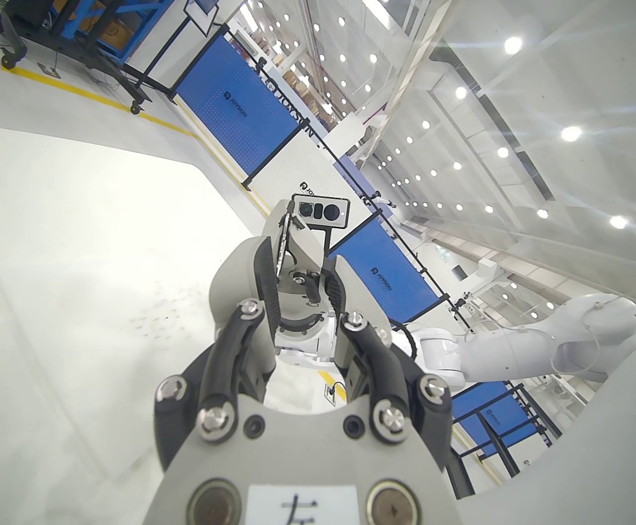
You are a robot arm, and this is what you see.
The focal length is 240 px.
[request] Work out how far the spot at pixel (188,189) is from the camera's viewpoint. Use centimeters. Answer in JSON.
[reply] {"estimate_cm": 53.5}
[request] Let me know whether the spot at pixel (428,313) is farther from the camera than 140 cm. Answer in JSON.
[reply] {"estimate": true}
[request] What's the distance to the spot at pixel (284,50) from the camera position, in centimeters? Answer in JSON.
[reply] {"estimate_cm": 589.4}
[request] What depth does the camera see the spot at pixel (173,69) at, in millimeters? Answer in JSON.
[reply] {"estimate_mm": 2705}
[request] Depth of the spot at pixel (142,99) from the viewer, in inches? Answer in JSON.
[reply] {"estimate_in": 78.8}
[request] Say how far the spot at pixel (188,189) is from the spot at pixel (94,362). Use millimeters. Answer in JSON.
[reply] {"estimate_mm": 426}
